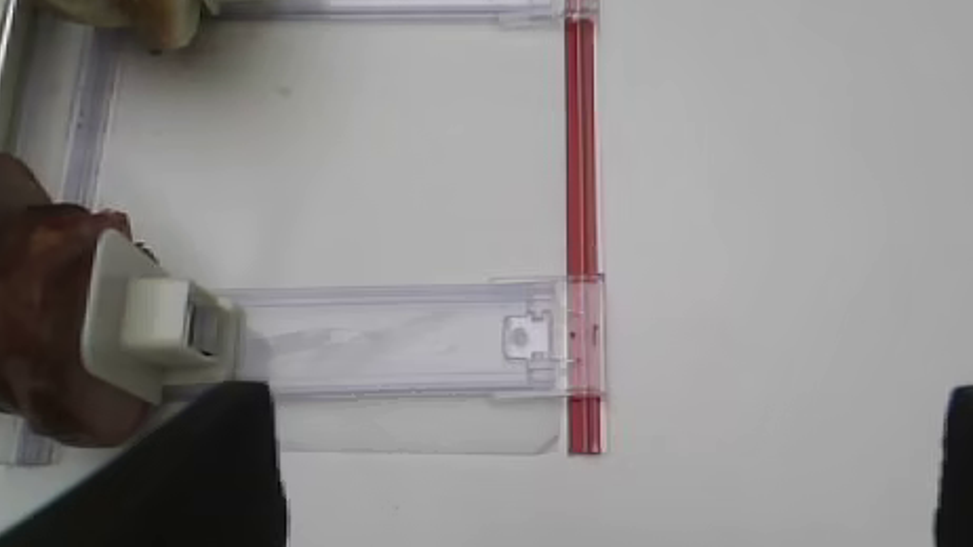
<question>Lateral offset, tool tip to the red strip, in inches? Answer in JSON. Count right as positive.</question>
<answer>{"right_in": -0.4}</answer>
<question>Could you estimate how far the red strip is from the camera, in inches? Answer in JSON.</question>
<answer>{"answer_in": 14.4}</answer>
